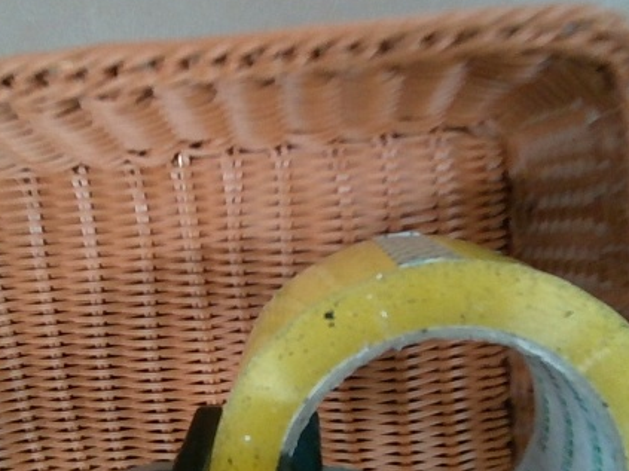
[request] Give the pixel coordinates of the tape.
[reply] (467, 315)
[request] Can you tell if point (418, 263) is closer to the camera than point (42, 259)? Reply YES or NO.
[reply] YES
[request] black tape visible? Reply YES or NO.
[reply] NO
